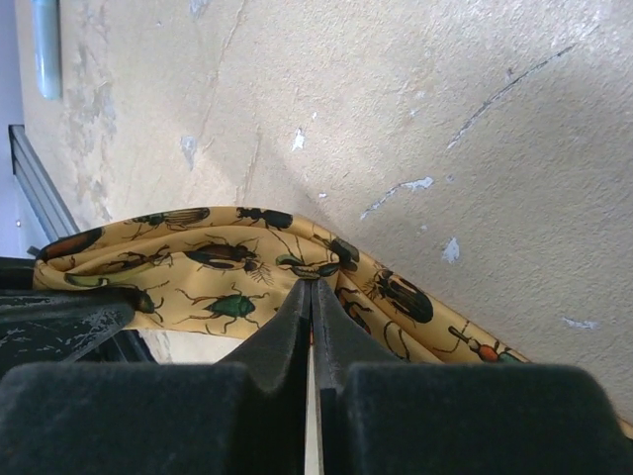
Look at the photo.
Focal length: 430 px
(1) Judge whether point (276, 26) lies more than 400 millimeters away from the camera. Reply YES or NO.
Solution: NO
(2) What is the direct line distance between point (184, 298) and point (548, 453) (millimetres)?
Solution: distance from point (184, 298) to point (548, 453) is roughly 127 millimeters
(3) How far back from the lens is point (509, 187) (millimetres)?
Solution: Seen from the camera, point (509, 187) lies at a depth of 109 millimeters.
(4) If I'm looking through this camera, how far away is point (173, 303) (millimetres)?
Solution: The image puts point (173, 303) at a depth of 142 millimeters.
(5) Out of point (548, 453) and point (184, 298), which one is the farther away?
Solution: Comparing how far point (548, 453) and point (184, 298) are from the camera, the farther is point (184, 298).
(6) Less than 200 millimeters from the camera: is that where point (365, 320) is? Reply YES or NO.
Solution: YES
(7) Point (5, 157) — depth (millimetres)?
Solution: Point (5, 157) lies at roughly 519 millimeters from the camera.
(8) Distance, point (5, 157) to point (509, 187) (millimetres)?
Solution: Going straight from point (5, 157) to point (509, 187) covers 600 millimeters.
